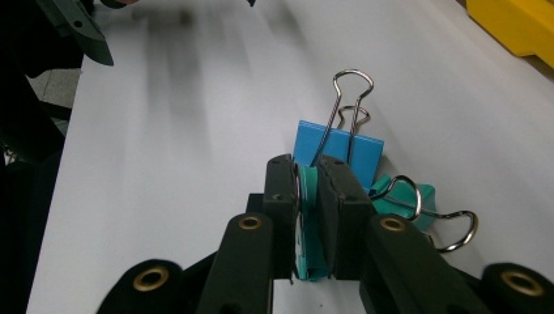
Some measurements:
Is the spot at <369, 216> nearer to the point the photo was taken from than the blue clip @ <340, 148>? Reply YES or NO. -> YES.
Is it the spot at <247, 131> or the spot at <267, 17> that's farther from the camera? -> spot at <267, 17>
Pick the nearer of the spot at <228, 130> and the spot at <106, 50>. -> spot at <106, 50>
